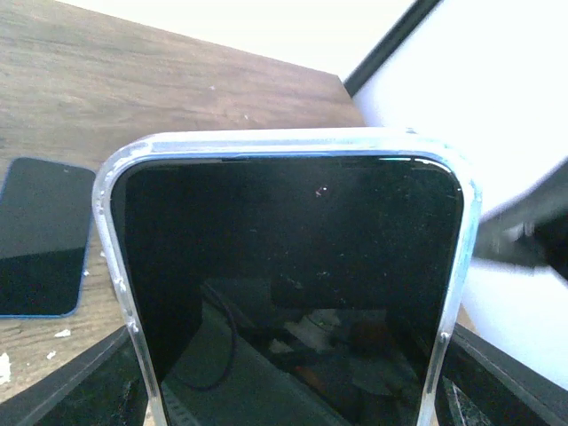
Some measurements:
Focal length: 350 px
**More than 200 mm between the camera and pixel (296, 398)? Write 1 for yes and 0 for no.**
0

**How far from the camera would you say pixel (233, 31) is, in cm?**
59 cm

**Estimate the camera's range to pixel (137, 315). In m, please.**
0.08 m

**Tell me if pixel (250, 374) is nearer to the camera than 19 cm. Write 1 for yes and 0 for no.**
1

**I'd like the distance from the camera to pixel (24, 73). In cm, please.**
37 cm

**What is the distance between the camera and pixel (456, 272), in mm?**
73 mm

